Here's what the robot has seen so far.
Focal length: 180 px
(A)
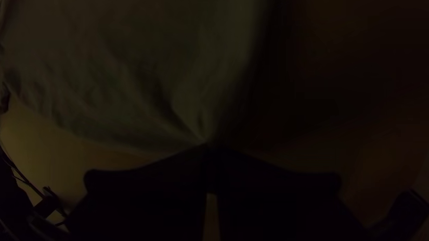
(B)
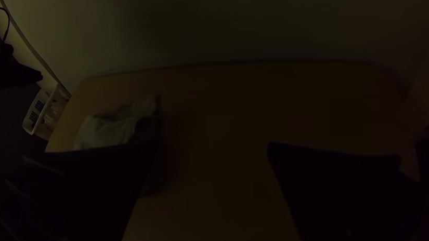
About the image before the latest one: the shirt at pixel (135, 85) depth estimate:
4 in
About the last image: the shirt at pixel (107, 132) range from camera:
15 in
